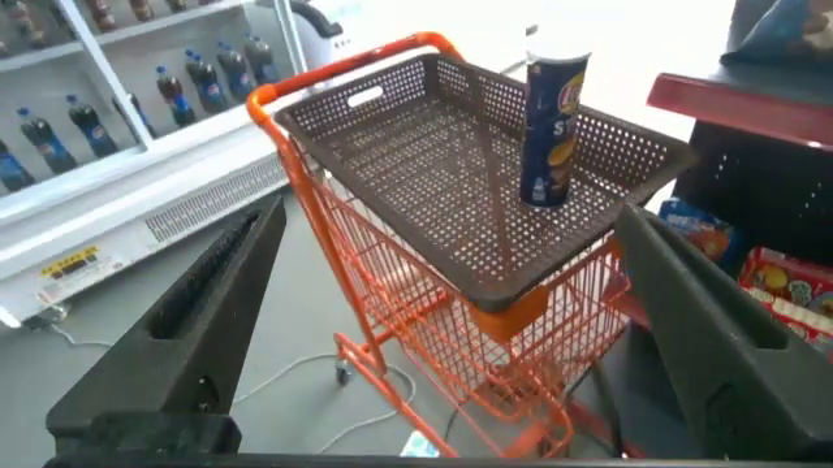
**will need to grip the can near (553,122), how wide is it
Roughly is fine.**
Roughly 55 mm

